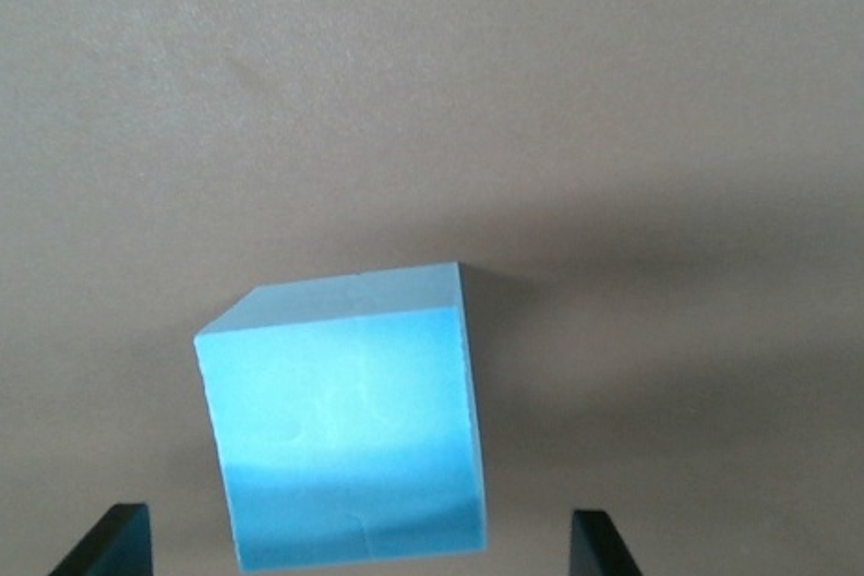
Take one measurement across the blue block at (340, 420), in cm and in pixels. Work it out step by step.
Real size ≈ 5.5 cm
Opposite edges: (216, 436), (472, 405)
Apparent size = √((472 − 216)² + (436 − 405)²) = 258 px
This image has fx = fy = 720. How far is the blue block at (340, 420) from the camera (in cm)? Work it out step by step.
Distance = focal length × real size / apparent size = 720 × 5.5 / 258 = 15.3 cm
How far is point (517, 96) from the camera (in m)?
0.206
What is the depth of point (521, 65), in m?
0.205
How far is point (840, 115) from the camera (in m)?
0.203
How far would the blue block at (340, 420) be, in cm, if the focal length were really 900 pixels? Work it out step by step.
Distance = focal length × real size / apparent size = 900 × 5.5 / 258 = 19.2 cm
